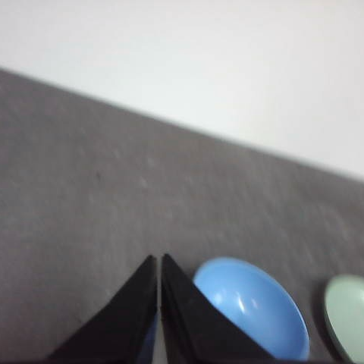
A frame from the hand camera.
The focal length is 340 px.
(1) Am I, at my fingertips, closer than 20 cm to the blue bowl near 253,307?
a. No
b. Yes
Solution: a
